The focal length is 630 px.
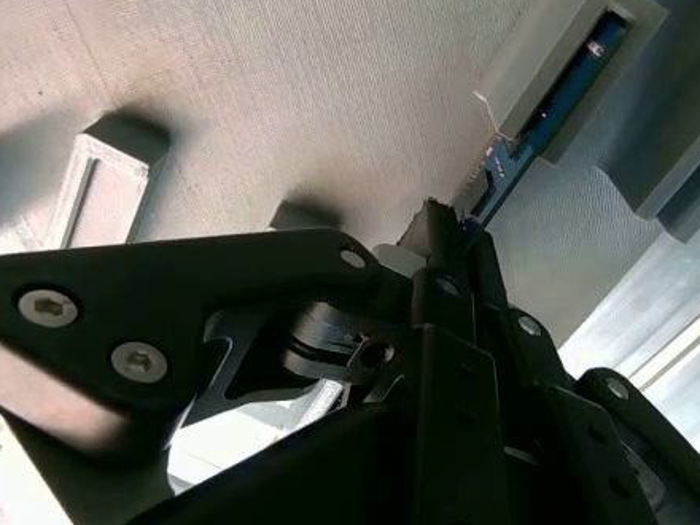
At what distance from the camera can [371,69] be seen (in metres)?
0.145

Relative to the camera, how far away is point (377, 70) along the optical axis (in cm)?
14.5

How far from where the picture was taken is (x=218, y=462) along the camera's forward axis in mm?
224

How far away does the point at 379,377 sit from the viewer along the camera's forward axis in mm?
111

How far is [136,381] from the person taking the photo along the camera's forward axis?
7.6 cm

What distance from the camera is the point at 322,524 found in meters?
0.069

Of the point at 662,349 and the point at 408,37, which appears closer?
the point at 408,37

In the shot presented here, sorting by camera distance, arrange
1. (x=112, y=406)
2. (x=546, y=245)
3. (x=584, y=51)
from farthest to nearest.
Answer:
(x=546, y=245) → (x=584, y=51) → (x=112, y=406)

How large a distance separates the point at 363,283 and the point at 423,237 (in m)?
0.036

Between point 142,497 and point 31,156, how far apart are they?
0.388 feet

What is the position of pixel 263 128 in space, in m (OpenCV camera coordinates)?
(-0.020, -0.032, 0.155)

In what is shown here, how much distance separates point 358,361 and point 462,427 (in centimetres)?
3.4

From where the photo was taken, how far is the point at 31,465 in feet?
0.242

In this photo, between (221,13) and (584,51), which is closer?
(584,51)

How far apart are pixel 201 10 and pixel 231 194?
44mm

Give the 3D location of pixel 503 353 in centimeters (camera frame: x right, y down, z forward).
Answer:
(2.9, 1.7, 11.8)

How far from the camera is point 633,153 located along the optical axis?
14.3cm

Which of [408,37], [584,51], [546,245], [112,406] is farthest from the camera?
[546,245]

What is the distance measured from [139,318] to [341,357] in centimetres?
4.2

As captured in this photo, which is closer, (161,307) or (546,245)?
(161,307)

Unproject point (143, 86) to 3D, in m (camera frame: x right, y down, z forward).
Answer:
(-0.048, -0.041, 0.153)

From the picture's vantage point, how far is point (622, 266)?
0.539 ft

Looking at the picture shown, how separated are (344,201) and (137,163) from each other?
0.162 feet
